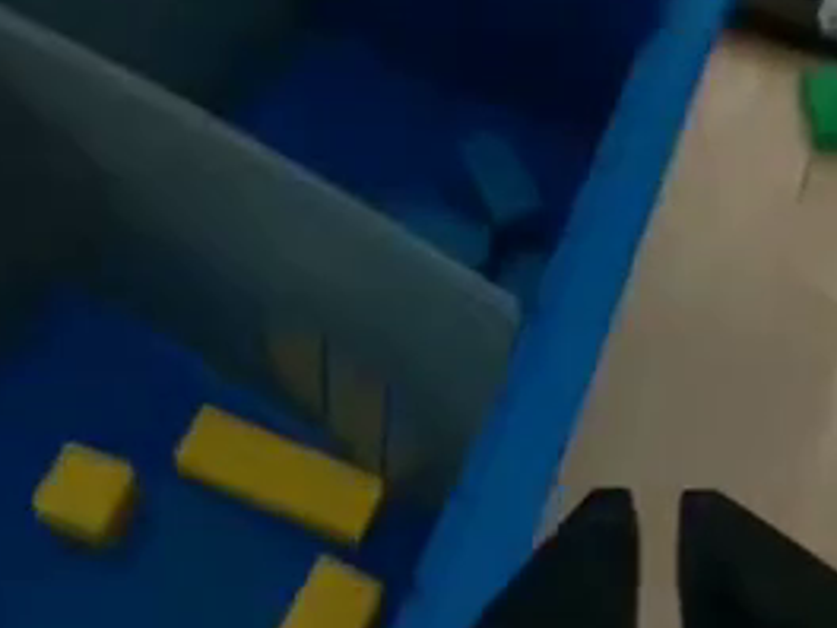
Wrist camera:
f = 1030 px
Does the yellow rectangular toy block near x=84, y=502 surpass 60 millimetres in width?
No.

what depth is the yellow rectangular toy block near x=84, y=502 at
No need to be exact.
About 419 millimetres.

